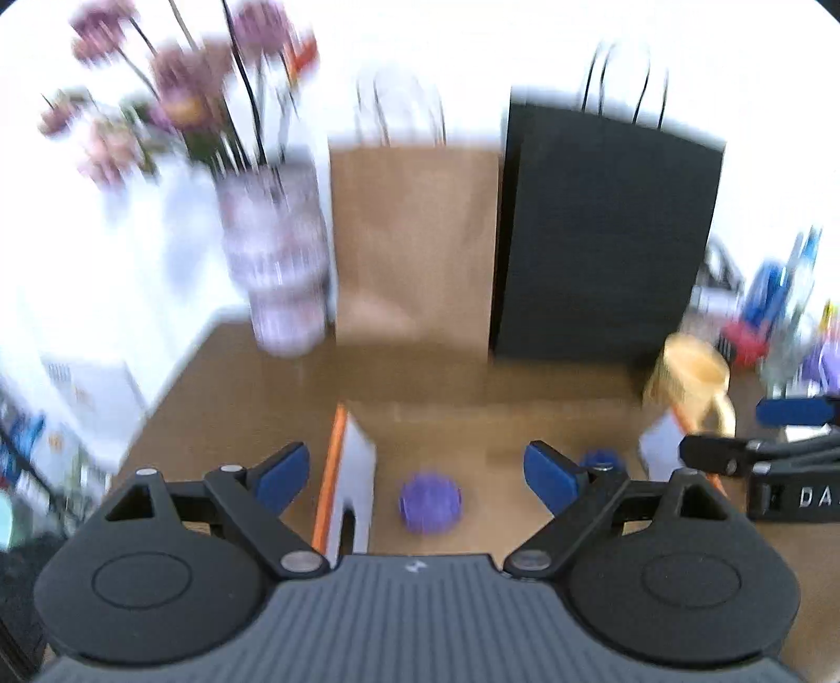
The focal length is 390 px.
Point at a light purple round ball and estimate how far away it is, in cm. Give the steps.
Location: (431, 502)
Edge pixels: (398, 503), (463, 503)
Apparent span = 463 - 398 = 65 px
Real span ≈ 5.5 cm
Depth = focal length * real span / apparent span = 390 * 5.5 / 65 = 33.0 cm
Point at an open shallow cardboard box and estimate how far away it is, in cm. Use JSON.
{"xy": [473, 421], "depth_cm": 34.7}
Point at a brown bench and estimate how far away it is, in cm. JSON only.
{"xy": [237, 358], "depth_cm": 50.0}
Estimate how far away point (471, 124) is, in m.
0.42
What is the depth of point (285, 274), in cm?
43.3
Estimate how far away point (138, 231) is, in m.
0.52
